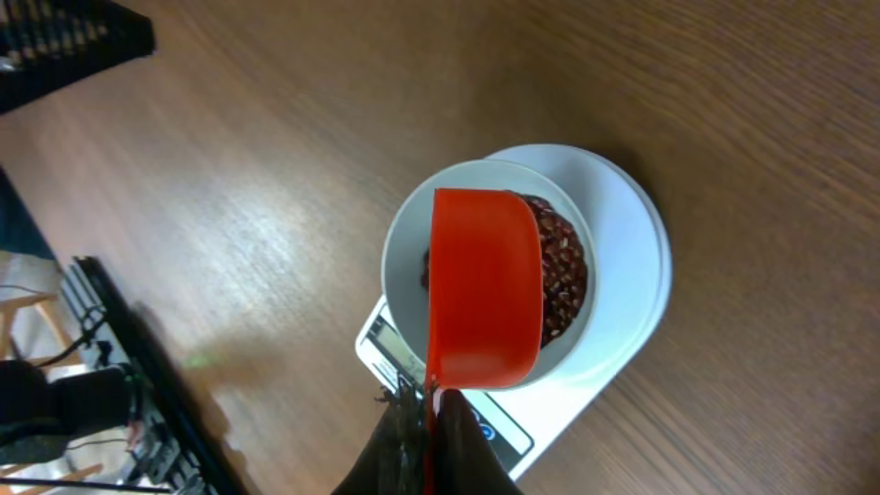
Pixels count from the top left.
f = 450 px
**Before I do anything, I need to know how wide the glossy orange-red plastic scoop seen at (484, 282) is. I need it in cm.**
2.7 cm.

